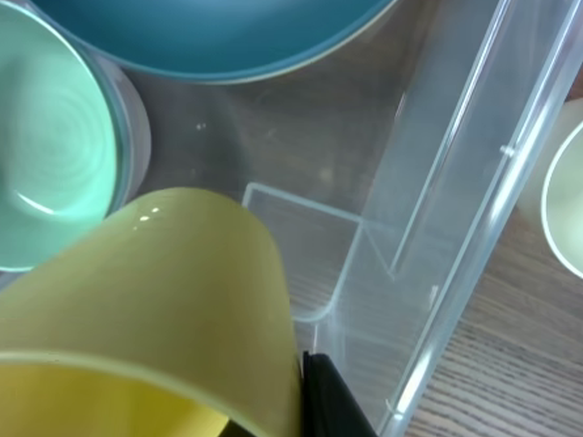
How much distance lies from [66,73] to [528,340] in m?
0.312

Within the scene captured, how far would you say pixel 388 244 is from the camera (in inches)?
9.83

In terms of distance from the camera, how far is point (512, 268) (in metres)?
0.246

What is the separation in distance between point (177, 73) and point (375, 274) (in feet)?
0.519

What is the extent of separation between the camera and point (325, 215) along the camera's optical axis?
0.823 ft

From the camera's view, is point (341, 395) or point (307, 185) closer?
point (341, 395)

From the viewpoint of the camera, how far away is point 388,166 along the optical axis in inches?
9.36

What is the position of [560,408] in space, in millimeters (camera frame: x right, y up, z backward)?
(174, -123, -267)

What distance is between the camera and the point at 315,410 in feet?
0.221

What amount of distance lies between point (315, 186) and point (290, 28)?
8.8 cm

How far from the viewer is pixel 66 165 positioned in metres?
0.252

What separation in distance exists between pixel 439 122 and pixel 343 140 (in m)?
0.053

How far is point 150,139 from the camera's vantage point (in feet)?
0.807

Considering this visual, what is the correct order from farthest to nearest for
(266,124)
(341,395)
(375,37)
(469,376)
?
(469,376) > (266,124) > (375,37) > (341,395)

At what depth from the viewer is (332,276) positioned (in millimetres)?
261

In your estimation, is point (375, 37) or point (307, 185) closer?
point (375, 37)

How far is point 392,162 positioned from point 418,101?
1.41 inches

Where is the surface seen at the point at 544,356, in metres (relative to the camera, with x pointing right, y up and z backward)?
(0.158, -0.086, -0.258)

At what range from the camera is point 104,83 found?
0.186 metres

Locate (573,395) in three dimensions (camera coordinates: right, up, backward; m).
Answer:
(0.180, -0.113, -0.263)

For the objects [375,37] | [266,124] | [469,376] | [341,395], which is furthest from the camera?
[469,376]

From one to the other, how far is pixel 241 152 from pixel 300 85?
0.051 metres

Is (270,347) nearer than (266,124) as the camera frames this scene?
Yes
